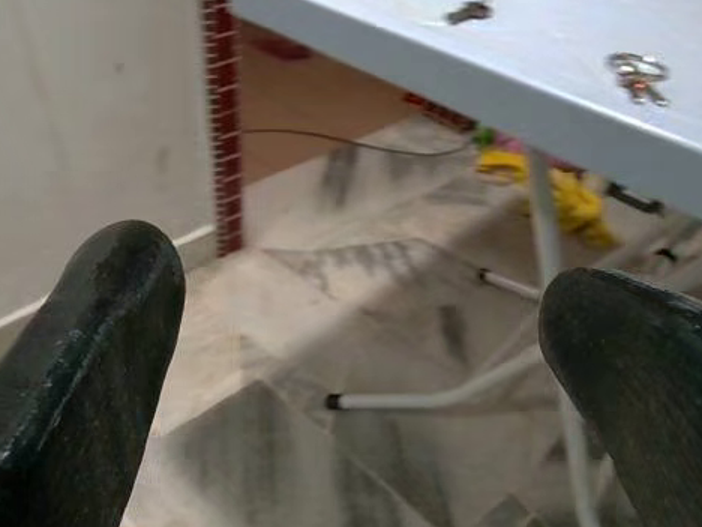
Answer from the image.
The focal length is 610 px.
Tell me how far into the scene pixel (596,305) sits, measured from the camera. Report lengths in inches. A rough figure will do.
Estimated at 4 inches.
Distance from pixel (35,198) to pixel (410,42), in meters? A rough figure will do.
~0.74 meters
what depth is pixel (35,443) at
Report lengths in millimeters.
Looks like 56 millimeters.
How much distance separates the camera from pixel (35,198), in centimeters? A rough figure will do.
Somewhere near 94 centimeters.
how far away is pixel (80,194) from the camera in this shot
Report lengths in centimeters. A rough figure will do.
Roughly 100 centimeters.
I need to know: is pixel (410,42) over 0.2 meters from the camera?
Yes
